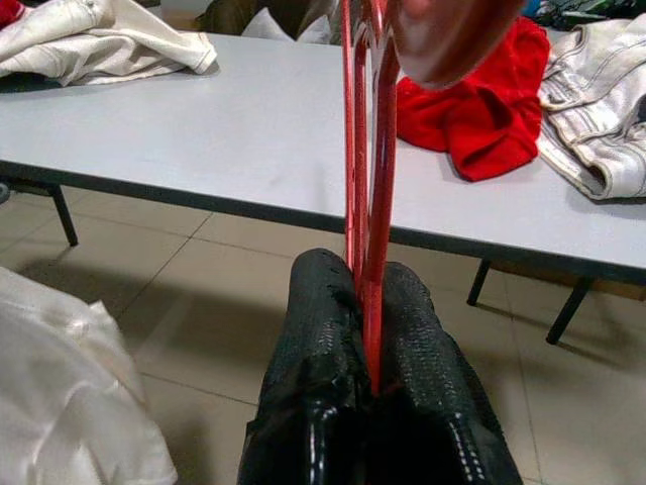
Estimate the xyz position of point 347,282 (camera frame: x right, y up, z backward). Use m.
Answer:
(0.005, -0.008, -0.076)

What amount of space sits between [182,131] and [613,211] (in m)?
0.416

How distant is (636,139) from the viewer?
1.195ft

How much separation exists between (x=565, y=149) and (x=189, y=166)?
1.283 ft

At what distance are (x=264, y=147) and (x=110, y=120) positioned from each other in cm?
18.4

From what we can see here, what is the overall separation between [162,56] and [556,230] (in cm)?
58.7

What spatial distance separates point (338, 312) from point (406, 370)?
0.014 m

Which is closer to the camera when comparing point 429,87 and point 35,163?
point 429,87

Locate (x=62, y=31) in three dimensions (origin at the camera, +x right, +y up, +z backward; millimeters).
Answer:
(-345, 274, -542)

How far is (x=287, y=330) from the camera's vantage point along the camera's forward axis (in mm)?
66

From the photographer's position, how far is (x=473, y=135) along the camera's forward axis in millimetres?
403

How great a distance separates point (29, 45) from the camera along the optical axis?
0.512 m

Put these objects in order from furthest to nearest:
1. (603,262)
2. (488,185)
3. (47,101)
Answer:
(47,101) > (488,185) > (603,262)

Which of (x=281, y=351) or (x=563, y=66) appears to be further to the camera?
(x=563, y=66)

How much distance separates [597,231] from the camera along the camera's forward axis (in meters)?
0.313

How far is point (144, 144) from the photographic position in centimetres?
40.5

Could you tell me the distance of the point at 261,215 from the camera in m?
0.328

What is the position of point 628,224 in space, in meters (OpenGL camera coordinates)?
(0.243, 0.011, -0.323)

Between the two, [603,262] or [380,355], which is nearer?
[380,355]

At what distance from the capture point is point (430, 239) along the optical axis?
0.305m

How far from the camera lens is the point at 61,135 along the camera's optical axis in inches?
16.21

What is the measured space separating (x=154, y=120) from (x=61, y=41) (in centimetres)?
20.2

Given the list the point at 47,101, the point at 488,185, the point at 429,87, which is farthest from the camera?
the point at 47,101
